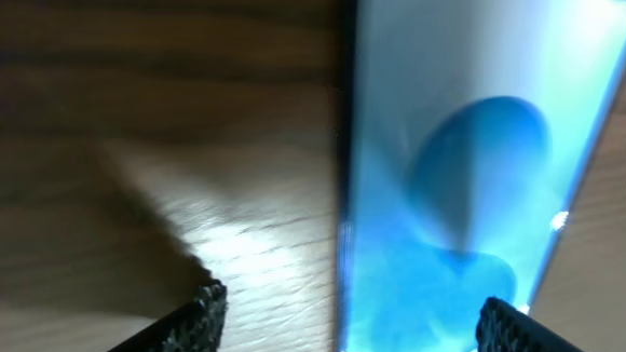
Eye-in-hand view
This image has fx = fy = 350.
the phone lateral side: Right
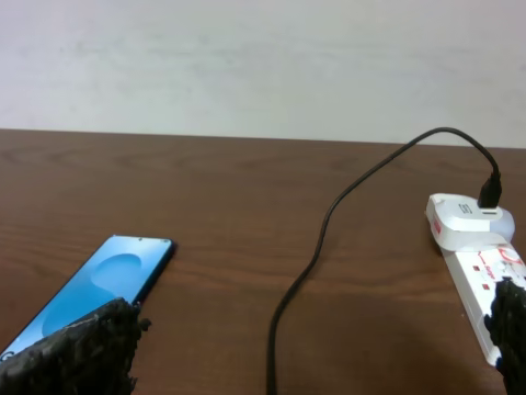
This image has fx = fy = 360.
the phone lateral side: Left
